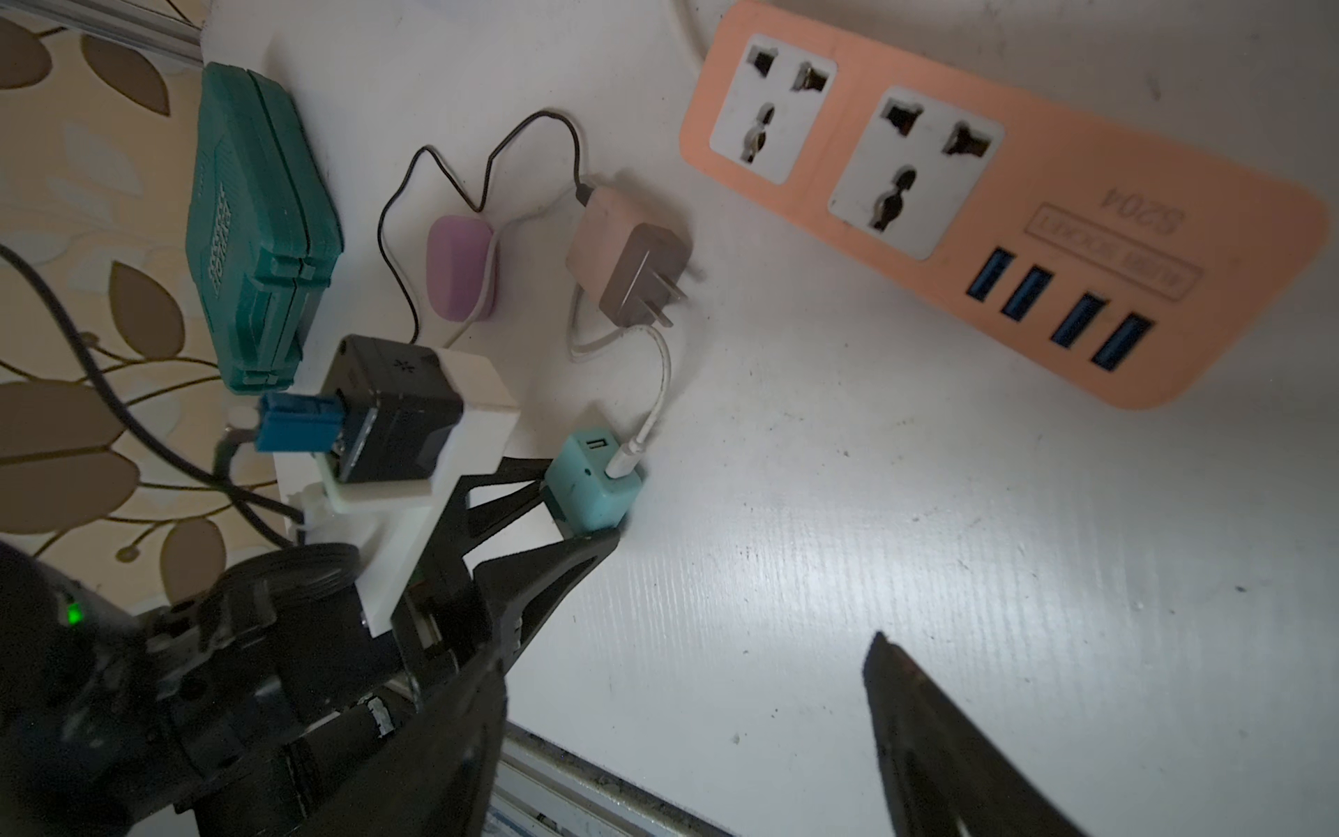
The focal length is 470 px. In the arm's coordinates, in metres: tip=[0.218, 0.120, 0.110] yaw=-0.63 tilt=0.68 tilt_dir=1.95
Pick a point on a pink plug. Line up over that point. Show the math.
Pink plug: pixel (621, 252)
Going straight down, the gripper lands at: (839, 521)
Error right in the picture ≈ -0.086 m
Error up in the picture ≈ 0.098 m
Picture right, in the arm's axes = (cos(yaw), sin(yaw)) = (cos(-0.63), sin(-0.63)) = (0.808, -0.589)
Picture up, in the arm's axes = (-sin(yaw), cos(yaw)) = (0.589, 0.808)
Move = error right × picture right + error up × picture up = -0.086 × (0.808, -0.589) + 0.098 × (0.589, 0.808) = (-0.012, 0.130) m
New position = tip + move = (0.218, 0.120) + (-0.012, 0.130) = (0.206, 0.250) m
Distance to move = √((-0.012)² + 0.130²) = 0.131 m
Lined up to begin with (within 0.02 m)? 0.131 ≥ 0.02, so no
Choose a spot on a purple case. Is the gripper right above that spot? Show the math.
Purple case: pixel (455, 266)
Going straight down, the gripper lands at: (839, 521)
Error right in the picture ≈ -0.220 m
Error up in the picture ≈ 0.105 m
Picture right, in the arm's axes = (cos(yaw), sin(yaw)) = (cos(-0.63), sin(-0.63)) = (0.808, -0.589)
Picture up, in the arm's axes = (-sin(yaw), cos(yaw)) = (0.589, 0.808)
Move = error right × picture right + error up × picture up = -0.220 × (0.808, -0.589) + 0.105 × (0.589, 0.808) = (-0.116, 0.214) m
New position = tip + move = (0.218, 0.120) + (-0.116, 0.214) = (0.102, 0.334) m
Distance to move = √((-0.116)² + 0.214²) = 0.243 m
Lined up (within 0.02 m)? 0.243 ≥ 0.02, so no
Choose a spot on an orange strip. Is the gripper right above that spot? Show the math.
Orange strip: pixel (1015, 201)
Going straight down, the gripper lands at: (839, 521)
Error right in the picture ≈ 0.047 m
Error up in the picture ≈ 0.096 m
Picture right, in the arm's axes = (cos(yaw), sin(yaw)) = (cos(-0.63), sin(-0.63)) = (0.808, -0.589)
Picture up, in the arm's axes = (-sin(yaw), cos(yaw)) = (0.589, 0.808)
Move = error right × picture right + error up × picture up = 0.047 × (0.808, -0.589) + 0.096 × (0.589, 0.808) = (0.095, 0.050) m
New position = tip + move = (0.218, 0.120) + (0.095, 0.050) = (0.313, 0.170) m
Distance to move = √(0.095² + 0.050²) = 0.107 m
Lined up (within 0.02 m)? 0.107 ≥ 0.02, so no
